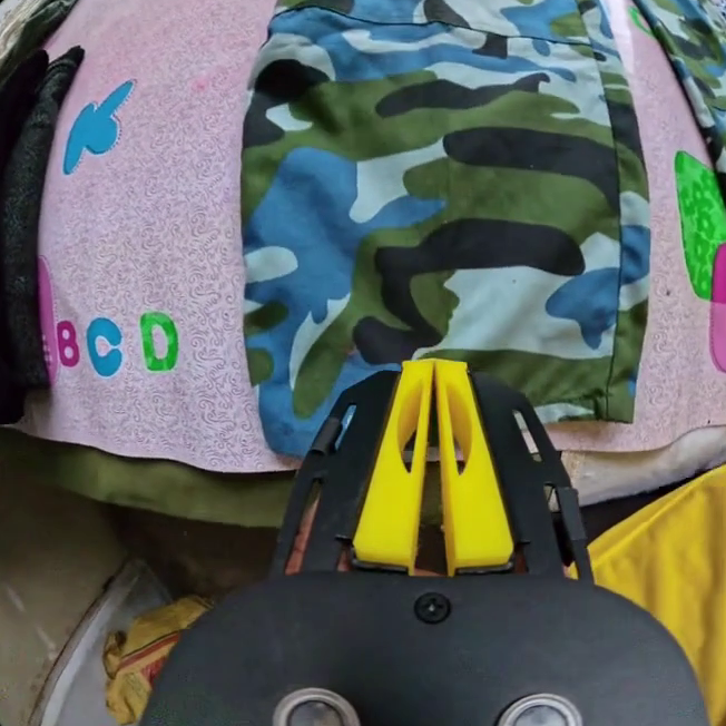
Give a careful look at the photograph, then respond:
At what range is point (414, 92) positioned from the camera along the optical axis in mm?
140

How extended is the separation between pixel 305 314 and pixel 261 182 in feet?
0.266

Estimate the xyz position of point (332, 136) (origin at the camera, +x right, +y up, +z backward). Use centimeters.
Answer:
(-2.3, 12.7, -15.2)

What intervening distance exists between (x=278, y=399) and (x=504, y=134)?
20.4 centimetres

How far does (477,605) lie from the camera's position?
4.3 cm

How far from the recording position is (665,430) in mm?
161

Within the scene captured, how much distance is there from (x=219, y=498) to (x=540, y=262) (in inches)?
10.51

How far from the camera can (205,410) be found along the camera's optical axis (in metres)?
0.190

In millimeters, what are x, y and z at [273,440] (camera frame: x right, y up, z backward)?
(-55, -46, -185)

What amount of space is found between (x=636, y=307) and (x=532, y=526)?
17.1 cm

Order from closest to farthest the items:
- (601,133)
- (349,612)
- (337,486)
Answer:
1. (349,612)
2. (337,486)
3. (601,133)

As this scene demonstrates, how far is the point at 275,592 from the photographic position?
5.0 centimetres

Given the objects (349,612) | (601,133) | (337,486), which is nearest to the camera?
(349,612)

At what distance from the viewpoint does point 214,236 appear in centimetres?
17.0

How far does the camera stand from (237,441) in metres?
0.192

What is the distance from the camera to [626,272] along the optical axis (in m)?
0.141

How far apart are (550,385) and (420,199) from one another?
134mm

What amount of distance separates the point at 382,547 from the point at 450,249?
0.151 metres

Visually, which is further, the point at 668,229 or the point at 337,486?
the point at 668,229

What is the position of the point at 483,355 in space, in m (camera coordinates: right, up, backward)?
(0.069, 0.004, -0.171)

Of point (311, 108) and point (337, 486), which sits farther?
point (311, 108)

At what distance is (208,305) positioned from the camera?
178mm

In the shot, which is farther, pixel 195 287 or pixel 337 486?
pixel 195 287
